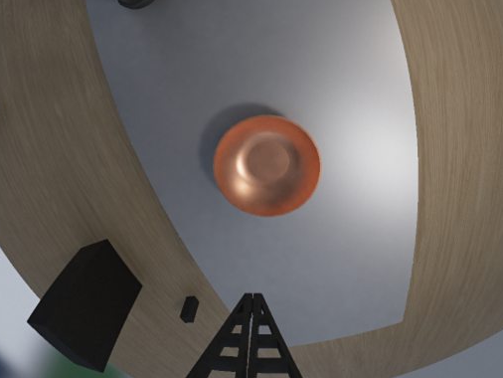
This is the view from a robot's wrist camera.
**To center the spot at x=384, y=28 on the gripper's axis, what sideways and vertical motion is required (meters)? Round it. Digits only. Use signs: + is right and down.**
(0.19, -0.24)

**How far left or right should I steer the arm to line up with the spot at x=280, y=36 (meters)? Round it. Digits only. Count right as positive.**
0.02

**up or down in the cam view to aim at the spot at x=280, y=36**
up

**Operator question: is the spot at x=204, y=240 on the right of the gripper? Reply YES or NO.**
NO

